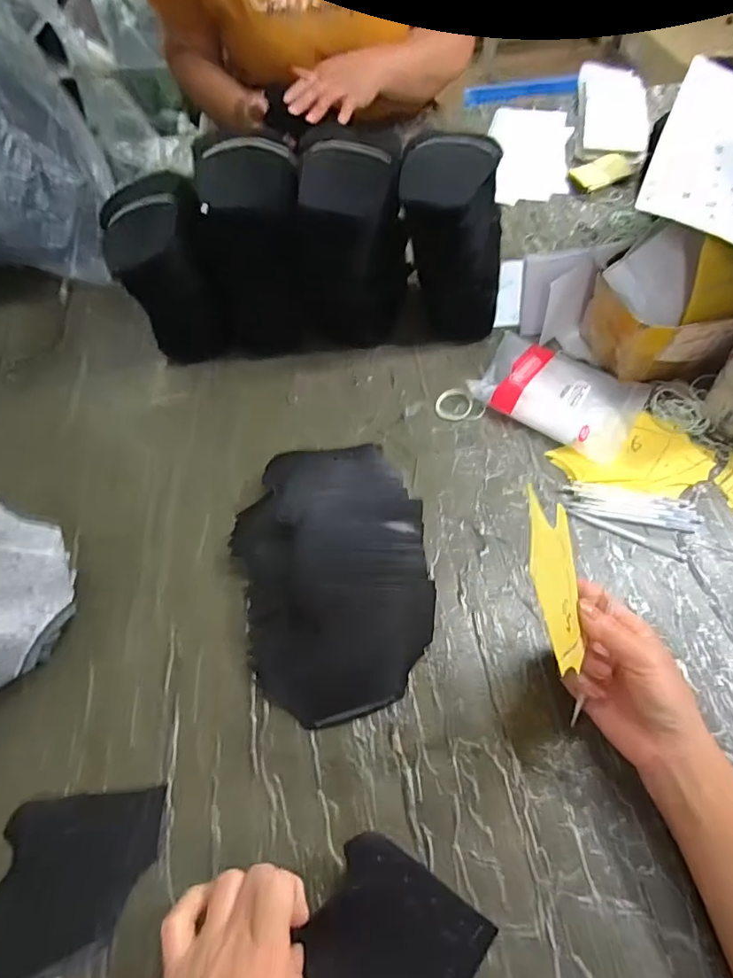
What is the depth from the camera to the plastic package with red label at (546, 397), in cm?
57.3
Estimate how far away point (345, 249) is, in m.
0.532
